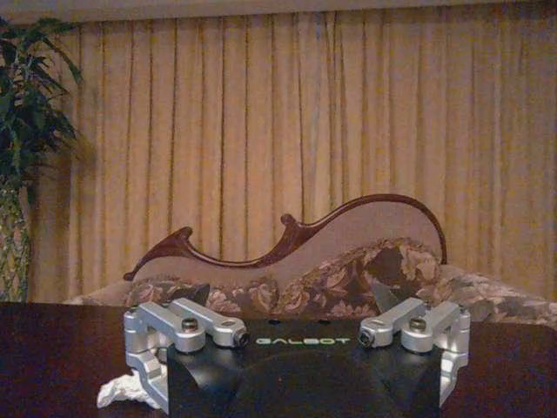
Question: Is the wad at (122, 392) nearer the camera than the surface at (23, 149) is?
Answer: Yes

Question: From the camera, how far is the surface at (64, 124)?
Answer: About 2.00 meters

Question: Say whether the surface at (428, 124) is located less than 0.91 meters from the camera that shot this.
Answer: No

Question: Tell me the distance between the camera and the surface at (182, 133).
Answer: About 2.40 meters

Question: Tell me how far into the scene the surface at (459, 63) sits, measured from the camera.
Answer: About 2.25 meters

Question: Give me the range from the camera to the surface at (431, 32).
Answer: About 2.27 meters

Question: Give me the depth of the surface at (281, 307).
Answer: About 1.53 meters

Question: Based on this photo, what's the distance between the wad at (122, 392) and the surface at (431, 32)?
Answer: About 2.67 meters

